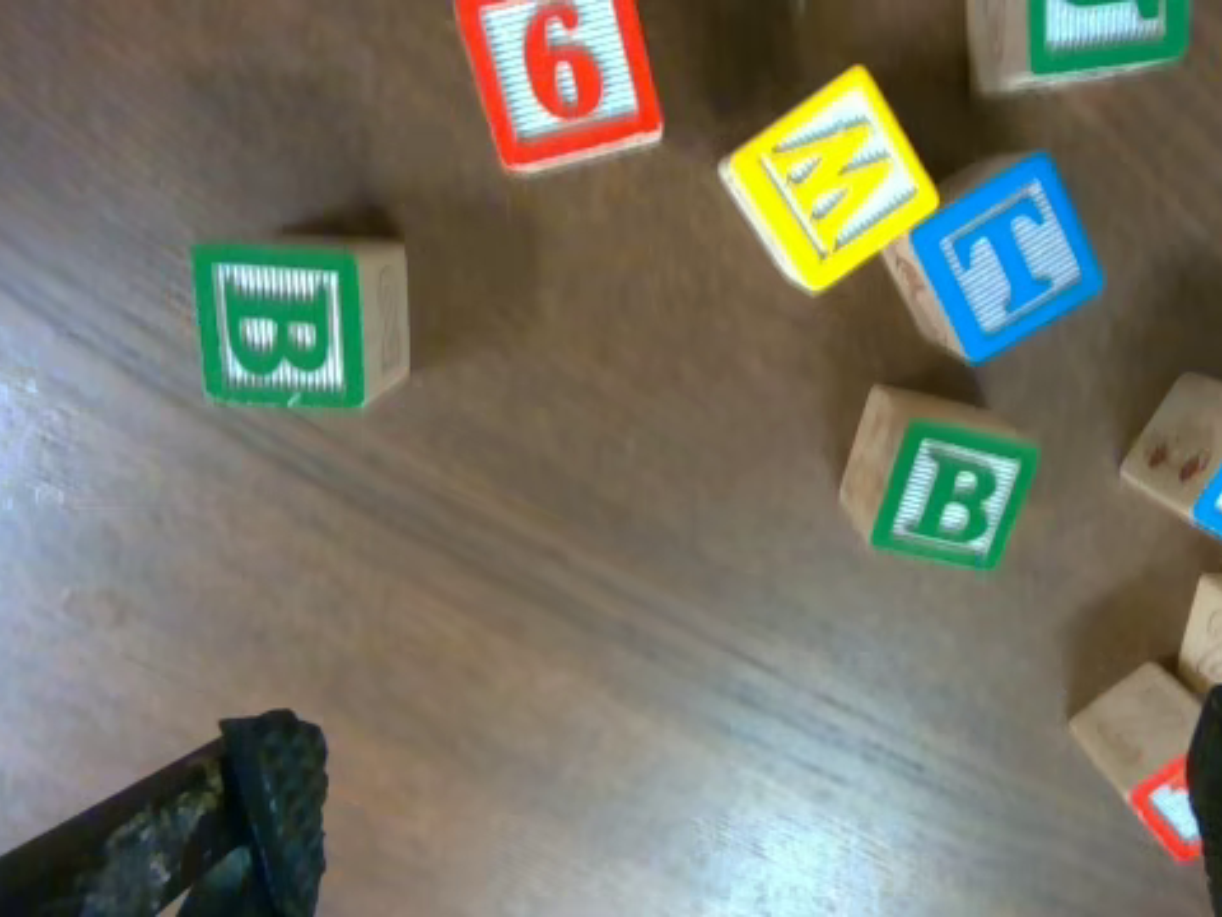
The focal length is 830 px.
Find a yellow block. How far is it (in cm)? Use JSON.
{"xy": [828, 182], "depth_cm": 15.3}
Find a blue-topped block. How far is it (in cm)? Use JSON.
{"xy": [994, 268], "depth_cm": 16.0}
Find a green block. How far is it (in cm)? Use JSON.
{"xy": [304, 301], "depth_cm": 15.2}
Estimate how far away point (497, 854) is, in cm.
23.1
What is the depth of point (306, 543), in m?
0.199
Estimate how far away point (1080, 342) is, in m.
0.198
